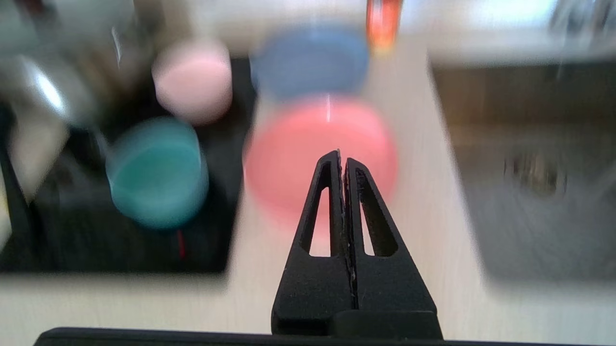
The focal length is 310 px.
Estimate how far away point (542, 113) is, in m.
0.662
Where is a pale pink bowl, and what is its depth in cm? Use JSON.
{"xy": [328, 123], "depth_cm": 48.7}
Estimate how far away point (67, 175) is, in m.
0.472
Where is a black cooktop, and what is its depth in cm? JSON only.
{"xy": [90, 240], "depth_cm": 41.0}
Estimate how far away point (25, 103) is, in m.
0.568
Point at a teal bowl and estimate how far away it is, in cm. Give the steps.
Position in the image: (157, 166)
Endpoints: (110, 192), (204, 158)
Size in the image = sqrt((204 - 110)^2 + (192 - 158)^2) = 100 px
Physical size ≈ 13.3 cm
Depth = focal length * physical size / size in the image = 310 * 13.3 / 100 = 41.2 cm
